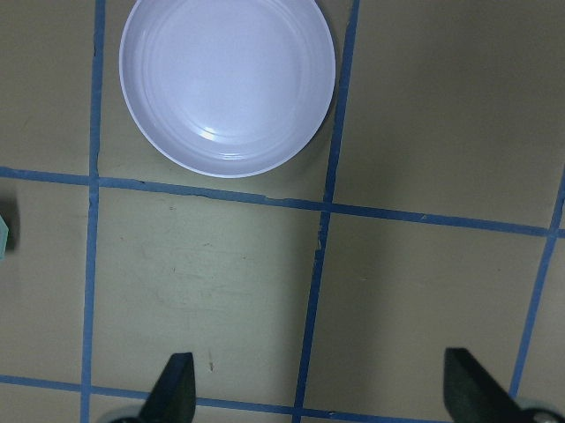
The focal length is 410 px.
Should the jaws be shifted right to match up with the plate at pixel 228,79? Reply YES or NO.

NO

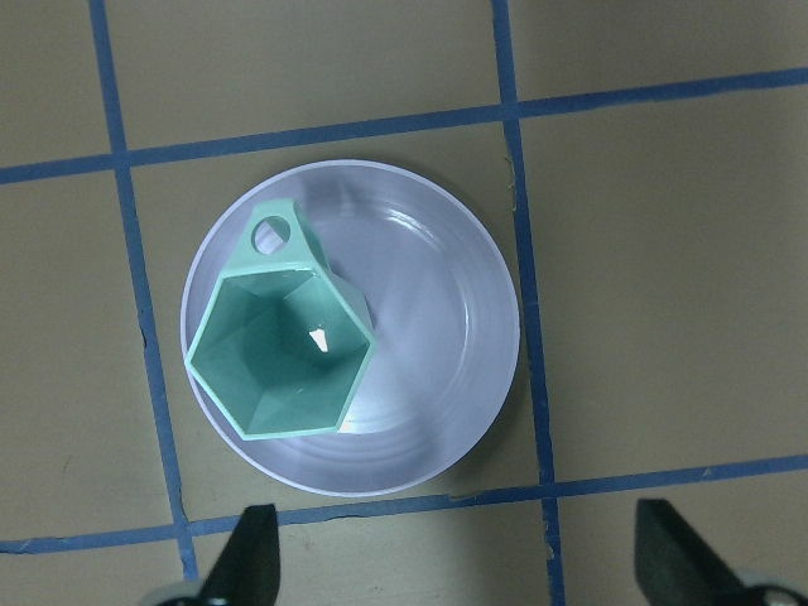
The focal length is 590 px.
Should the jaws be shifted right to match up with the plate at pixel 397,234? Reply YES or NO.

NO

